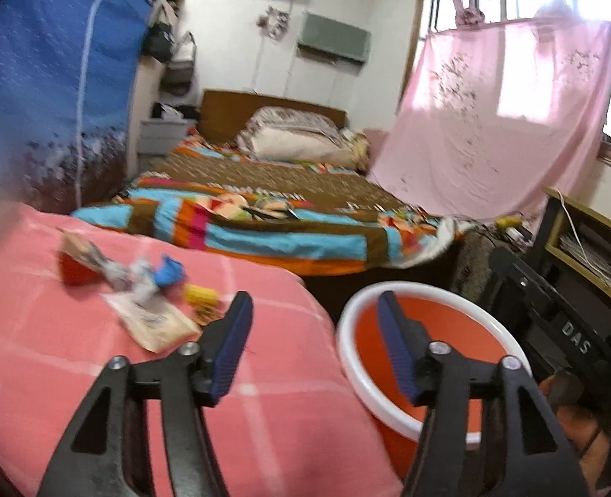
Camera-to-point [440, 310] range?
0.37 m
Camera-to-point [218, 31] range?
1.70 m
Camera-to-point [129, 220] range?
0.47 m
